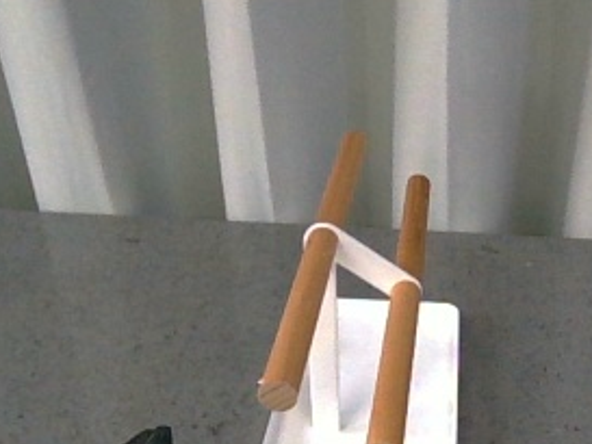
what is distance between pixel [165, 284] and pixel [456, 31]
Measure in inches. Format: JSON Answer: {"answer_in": 11.0}
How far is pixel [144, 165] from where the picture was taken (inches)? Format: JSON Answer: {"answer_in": 30.2}
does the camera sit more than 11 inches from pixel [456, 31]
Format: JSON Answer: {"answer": true}
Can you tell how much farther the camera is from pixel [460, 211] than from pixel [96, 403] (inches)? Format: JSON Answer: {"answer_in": 6.3}
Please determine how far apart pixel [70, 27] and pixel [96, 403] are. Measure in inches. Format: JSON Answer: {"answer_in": 11.6}
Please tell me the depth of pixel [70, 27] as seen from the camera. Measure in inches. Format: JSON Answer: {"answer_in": 26.8}
